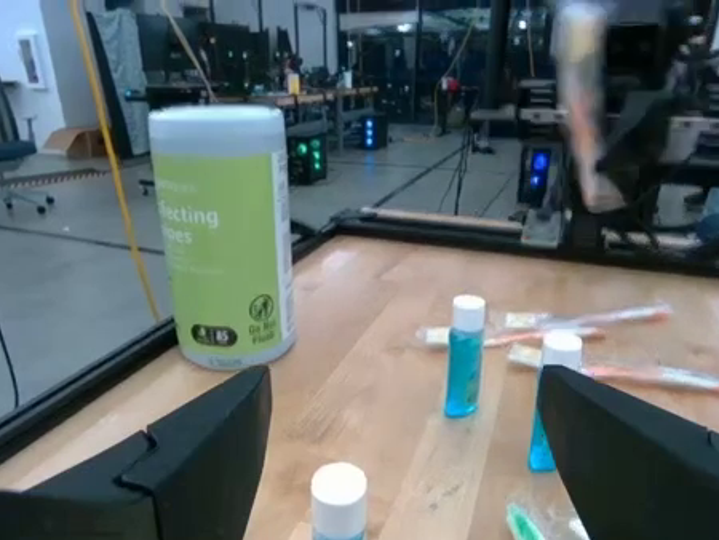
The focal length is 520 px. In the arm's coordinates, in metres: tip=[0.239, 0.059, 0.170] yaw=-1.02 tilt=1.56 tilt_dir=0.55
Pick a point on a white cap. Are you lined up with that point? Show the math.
White cap: pixel (339, 478)
Going straight down, the gripper lands: below the image
Error right in the image ≈ -0.017 m
Error up in the image ≈ 0.072 m
Image right, in the arm's axes = (cos(yaw), sin(yaw)) = (cos(-1.02), sin(-1.02)) = (0.523, -0.852)
Image up, in the arm's axes = (-sin(yaw), cos(yaw)) = (0.852, 0.523)
Move = error right × image right + error up × image up = -0.017 × (0.523, -0.852) + 0.072 × (0.852, 0.523) = (0.052, 0.052) m
New position = tip + move = (0.239, 0.059) + (0.052, 0.052) = (0.291, 0.111) m
Distance to move = √(0.052² + 0.052²) = 0.074 m
Lined up (within 0.02 m)? 0.074 ≥ 0.02, so no
